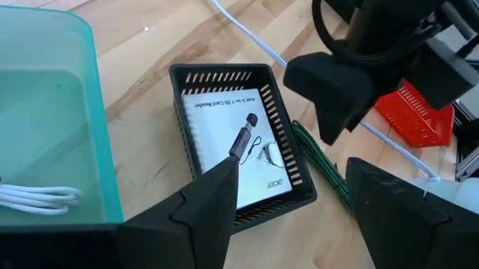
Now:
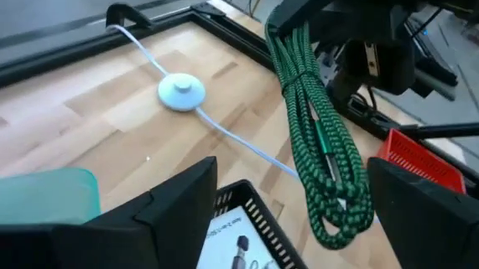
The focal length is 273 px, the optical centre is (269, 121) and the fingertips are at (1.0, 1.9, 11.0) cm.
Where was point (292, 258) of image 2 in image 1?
[290, 144]
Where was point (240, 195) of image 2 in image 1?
[257, 79]
